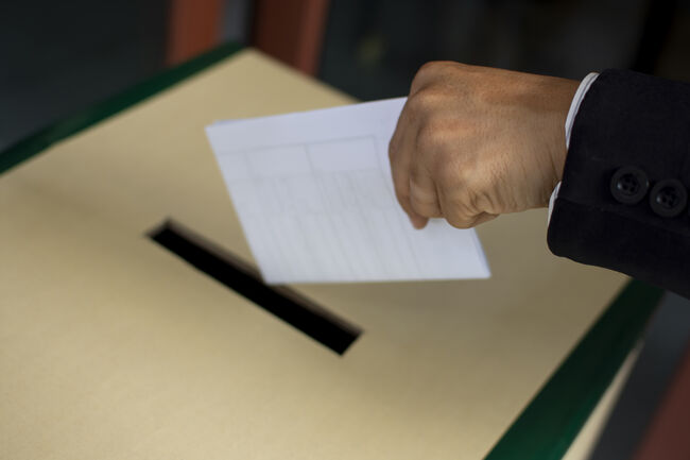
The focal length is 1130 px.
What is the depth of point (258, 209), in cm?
70.1
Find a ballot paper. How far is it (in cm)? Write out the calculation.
Location: (333, 200)
Edges: (206, 130), (488, 276)
Span in pixels = √((488 − 206)² + (276 − 130)²) = 318 px
Physical span ≈ 19.0 cm
Depth = focal length × physical span / span in pixels = 1130 × 19.0 / 318 = 67.5 cm
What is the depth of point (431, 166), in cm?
60.9
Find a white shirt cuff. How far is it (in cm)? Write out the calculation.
Location: (569, 125)
Edges: (547, 224), (591, 72)
Span in pixels = √((591 − 547)² + (224 − 72)²) = 158 px
Physical span ≈ 7.9 cm
Depth = focal length × physical span / span in pixels = 1130 × 7.9 / 158 = 56.5 cm
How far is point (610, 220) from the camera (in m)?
0.554
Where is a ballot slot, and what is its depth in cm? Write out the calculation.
Location: (256, 286)
Edges: (156, 228), (351, 343)
Span in pixels = √((351 − 156)² + (343 − 228)²) = 226 px
Physical span ≈ 15.1 cm
Depth = focal length × physical span / span in pixels = 1130 × 15.1 / 226 = 75.5 cm
